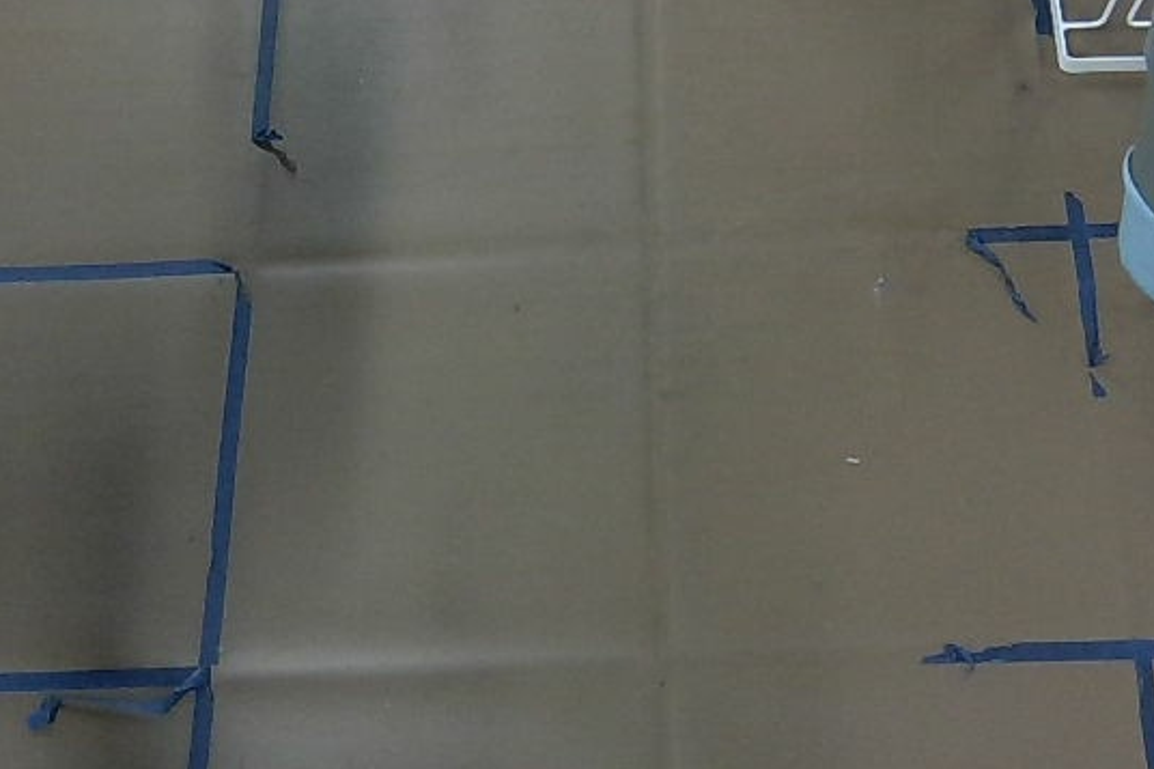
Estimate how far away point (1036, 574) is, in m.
0.80
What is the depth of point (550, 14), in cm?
95.3
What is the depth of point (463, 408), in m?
0.85
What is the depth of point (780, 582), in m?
0.80
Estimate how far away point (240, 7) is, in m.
0.97
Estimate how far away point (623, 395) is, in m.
0.85
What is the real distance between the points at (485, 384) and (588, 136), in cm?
16.7
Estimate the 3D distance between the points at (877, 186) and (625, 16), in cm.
19.4
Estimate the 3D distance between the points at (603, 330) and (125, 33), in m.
0.38
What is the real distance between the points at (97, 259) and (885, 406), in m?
0.47
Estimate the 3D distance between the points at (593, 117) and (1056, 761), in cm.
44.5
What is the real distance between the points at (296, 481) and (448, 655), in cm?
13.2
